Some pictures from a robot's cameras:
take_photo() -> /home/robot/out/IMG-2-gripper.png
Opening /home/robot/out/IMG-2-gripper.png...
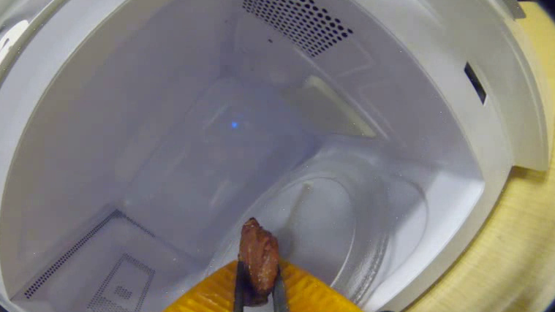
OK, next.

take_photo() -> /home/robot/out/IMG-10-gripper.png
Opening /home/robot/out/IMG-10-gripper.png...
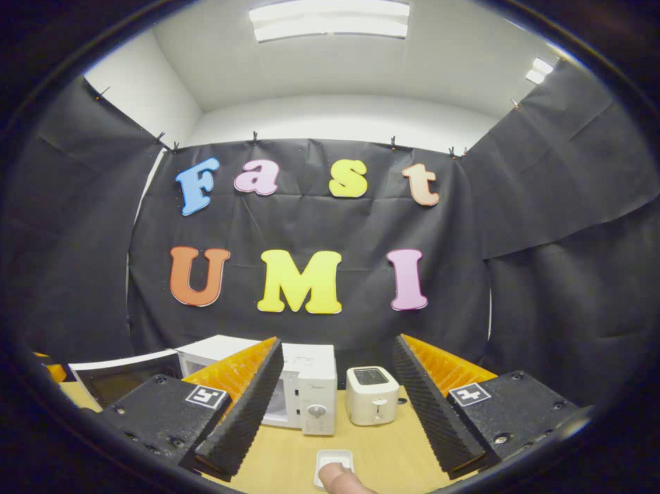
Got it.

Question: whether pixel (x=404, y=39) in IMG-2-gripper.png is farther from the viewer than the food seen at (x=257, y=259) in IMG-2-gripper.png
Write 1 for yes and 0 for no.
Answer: 0

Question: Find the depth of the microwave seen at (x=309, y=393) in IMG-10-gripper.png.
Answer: Approximately 15.1 in.

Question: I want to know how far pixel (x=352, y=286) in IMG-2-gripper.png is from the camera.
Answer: Approximately 4.9 in.

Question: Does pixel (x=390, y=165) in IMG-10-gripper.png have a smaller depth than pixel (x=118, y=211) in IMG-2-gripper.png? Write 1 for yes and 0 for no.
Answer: 0

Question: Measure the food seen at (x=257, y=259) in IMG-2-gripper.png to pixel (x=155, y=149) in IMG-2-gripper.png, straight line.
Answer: Approximately 9.2 in.

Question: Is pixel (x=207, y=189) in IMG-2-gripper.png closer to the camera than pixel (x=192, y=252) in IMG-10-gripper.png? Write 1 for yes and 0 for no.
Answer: 1

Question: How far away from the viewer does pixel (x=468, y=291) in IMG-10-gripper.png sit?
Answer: Approximately 36.1 in.

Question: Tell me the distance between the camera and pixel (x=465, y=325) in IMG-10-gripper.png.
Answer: Approximately 34.2 in.

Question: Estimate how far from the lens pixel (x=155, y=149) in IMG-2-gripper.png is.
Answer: Approximately 11.0 in.

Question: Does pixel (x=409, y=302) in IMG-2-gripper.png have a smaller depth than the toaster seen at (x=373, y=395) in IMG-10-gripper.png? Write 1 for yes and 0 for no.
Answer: 1

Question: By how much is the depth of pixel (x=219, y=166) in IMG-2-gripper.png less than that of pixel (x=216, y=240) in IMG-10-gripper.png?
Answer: 25.7 in.

